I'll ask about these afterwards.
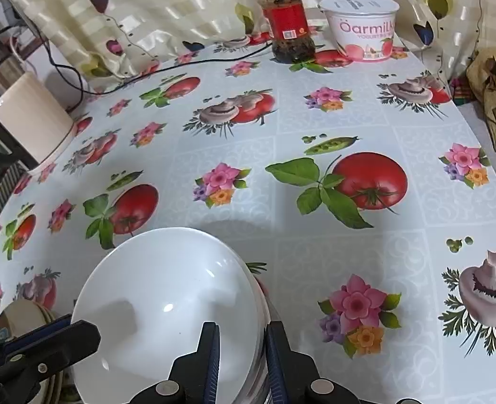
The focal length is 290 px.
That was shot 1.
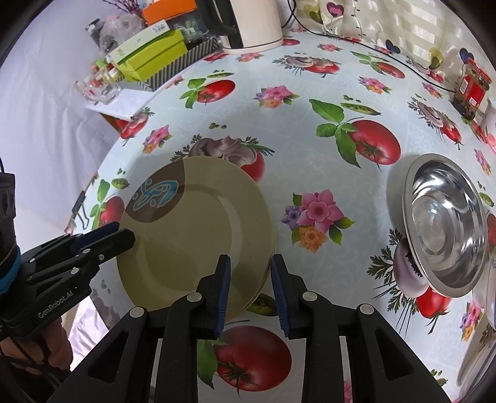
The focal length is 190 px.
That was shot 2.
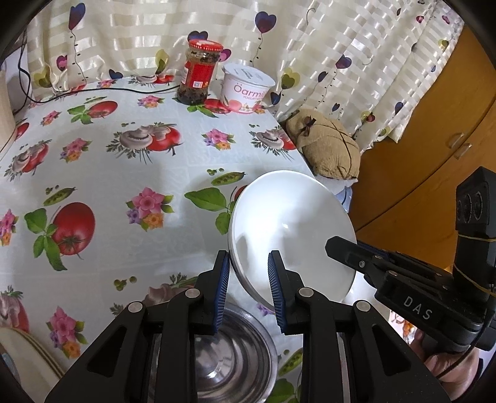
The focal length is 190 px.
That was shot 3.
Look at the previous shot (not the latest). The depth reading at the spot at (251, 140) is 20 centimeters.
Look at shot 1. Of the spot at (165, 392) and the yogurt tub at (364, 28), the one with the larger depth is the yogurt tub at (364, 28).
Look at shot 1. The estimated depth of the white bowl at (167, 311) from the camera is 16 centimeters.
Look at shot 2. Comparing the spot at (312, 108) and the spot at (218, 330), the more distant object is the spot at (312, 108).
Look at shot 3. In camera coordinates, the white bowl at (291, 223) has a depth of 18 centimeters.
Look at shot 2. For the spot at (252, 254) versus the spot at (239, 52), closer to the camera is the spot at (252, 254).
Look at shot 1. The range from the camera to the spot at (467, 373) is 13 centimeters.
